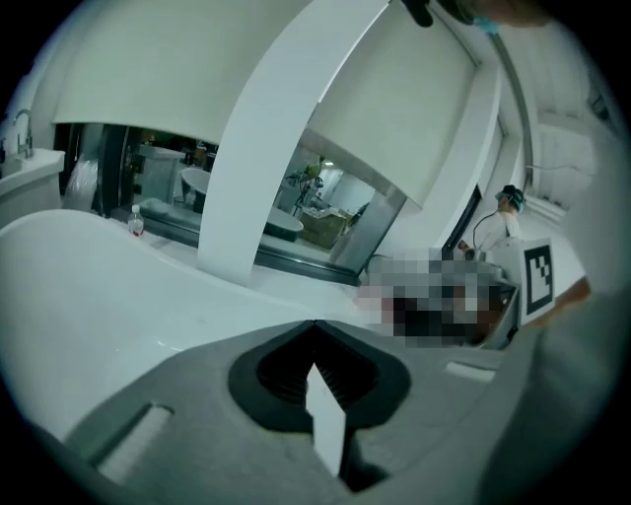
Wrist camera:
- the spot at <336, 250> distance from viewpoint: 108 centimetres
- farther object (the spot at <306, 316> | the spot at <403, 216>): the spot at <403, 216>
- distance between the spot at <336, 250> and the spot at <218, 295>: 81 centimetres
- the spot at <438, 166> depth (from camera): 67 centimetres
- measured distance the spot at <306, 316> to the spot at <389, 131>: 89 centimetres
